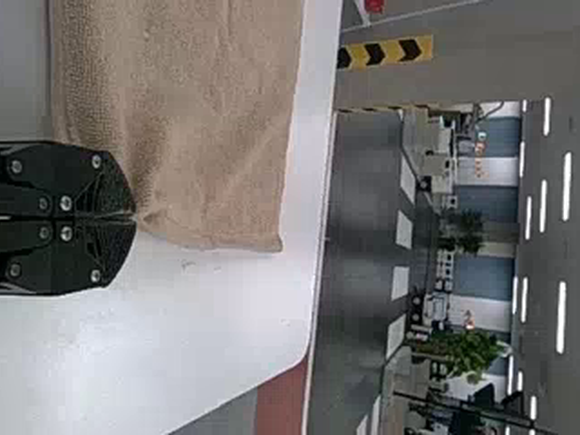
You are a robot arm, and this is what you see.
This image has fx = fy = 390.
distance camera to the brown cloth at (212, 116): 0.35 m.
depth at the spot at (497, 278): 13.57 m.
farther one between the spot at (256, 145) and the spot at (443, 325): The spot at (443, 325).
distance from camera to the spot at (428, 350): 8.12 m.
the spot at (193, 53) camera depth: 0.32 m.
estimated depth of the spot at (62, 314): 0.23 m.
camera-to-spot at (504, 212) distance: 13.25 m.
